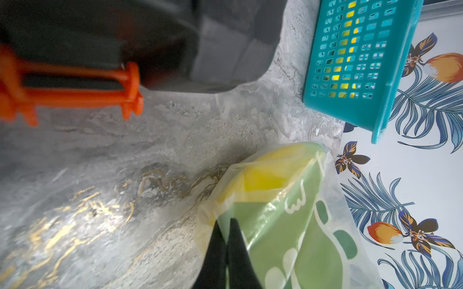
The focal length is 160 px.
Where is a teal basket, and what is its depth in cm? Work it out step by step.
Location: (365, 30)
Edges: (312, 46), (401, 72)
Span in the image = √((401 − 312)² + (72 − 46)²) = 93 px
True span ≈ 11.5 cm
Distance = focal length × true span / span in the image = 160 × 11.5 / 93 = 19.8 cm
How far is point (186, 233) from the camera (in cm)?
15.4
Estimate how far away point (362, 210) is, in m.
0.614
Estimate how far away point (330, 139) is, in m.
0.472
